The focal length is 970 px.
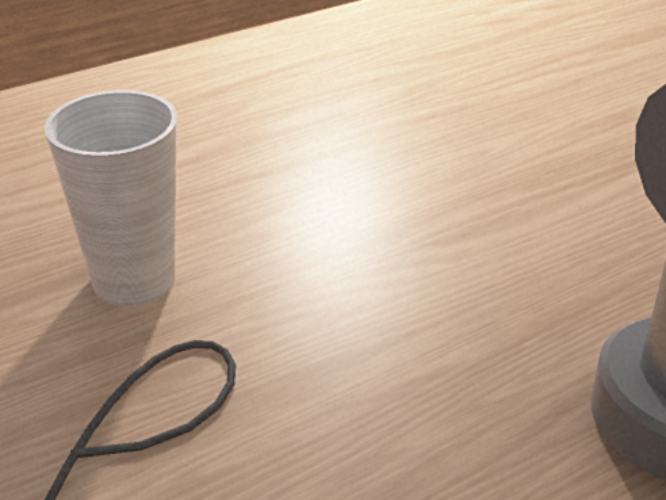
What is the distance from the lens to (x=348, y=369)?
0.543 metres

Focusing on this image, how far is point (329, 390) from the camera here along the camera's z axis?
0.530 meters

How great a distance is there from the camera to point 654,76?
83.0 centimetres

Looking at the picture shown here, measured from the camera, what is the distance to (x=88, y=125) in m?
0.567

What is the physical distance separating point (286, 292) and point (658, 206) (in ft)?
0.804

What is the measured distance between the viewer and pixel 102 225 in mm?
542

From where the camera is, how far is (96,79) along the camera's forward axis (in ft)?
2.702

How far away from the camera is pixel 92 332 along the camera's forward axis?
1.856 ft

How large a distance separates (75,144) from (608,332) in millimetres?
330

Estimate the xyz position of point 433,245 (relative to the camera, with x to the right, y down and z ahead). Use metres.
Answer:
(0.066, -0.003, 0.635)

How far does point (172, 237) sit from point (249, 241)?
7.3cm

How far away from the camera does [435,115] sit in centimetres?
77.4

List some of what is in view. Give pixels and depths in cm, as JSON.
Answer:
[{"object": "cup", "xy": [121, 190], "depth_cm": 52.6}]

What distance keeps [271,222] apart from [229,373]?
0.490ft

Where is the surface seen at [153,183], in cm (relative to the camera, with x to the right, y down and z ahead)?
(-9.9, -3.7, 53.4)
